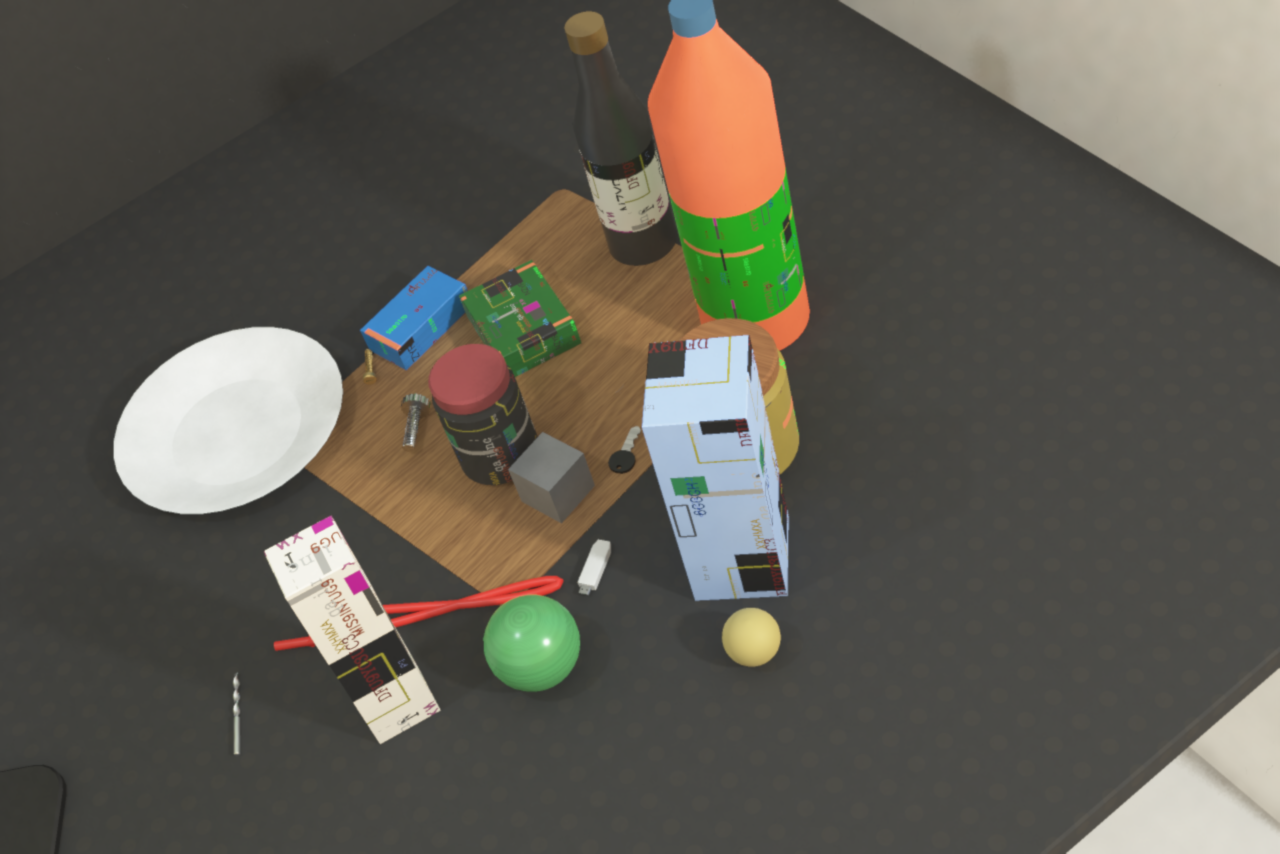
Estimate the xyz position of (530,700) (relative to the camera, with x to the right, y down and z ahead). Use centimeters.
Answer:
(-7.7, 19.1, 117.4)

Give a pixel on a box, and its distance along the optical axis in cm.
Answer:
(415, 318), 139.4 cm

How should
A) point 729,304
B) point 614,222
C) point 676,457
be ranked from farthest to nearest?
point 614,222
point 729,304
point 676,457

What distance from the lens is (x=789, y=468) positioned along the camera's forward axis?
1.26 metres

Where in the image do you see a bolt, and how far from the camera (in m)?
(414, 413), 1.342 m

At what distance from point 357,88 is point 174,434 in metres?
0.44

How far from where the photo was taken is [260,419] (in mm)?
1388

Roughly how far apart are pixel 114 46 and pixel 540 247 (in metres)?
0.43

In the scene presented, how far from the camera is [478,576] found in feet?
4.10

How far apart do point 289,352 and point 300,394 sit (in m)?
0.04

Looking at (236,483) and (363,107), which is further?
(363,107)

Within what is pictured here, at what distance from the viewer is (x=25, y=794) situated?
3.918 feet

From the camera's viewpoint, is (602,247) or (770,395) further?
(602,247)

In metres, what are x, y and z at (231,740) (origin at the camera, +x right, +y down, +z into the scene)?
(-0.293, 0.225, 1.201)

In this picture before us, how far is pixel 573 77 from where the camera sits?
1.60 m

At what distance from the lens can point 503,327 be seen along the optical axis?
136.6 cm

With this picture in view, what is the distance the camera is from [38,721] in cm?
124.5

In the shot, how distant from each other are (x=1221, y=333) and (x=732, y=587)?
1.380 feet

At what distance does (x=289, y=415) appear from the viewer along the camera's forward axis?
1384 mm
